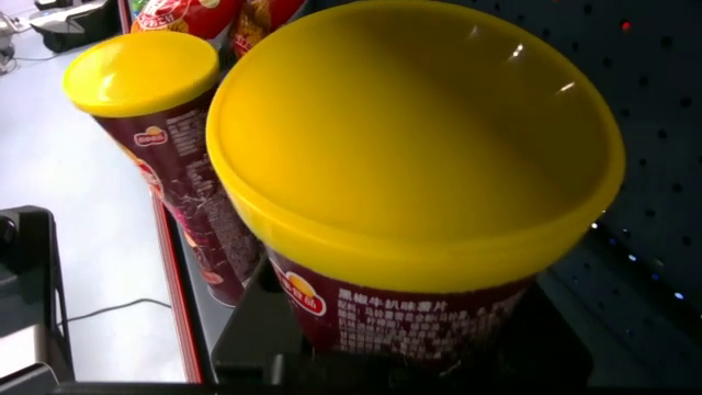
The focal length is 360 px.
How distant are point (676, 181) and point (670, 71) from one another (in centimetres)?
6.7

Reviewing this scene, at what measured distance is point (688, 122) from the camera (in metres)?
0.20

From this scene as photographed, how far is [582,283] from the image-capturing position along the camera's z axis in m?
0.29

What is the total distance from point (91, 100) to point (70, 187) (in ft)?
6.35

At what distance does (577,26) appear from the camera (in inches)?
9.24

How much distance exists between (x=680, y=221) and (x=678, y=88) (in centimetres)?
8.4

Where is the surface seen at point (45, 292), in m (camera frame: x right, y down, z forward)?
(-0.380, 0.120, 0.453)

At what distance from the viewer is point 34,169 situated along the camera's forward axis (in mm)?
1803

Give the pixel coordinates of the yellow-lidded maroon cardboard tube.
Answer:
(417,165)

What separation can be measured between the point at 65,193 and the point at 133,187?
1.110 feet

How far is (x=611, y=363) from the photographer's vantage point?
278 mm

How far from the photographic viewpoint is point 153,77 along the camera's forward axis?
187 millimetres

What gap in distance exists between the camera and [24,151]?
6.217 feet

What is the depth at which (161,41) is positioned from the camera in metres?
0.21

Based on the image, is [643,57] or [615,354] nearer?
[643,57]

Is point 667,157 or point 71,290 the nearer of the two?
point 667,157

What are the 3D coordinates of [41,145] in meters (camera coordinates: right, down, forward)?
(-1.629, -0.277, 1.912)

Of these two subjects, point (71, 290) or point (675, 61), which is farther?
point (71, 290)
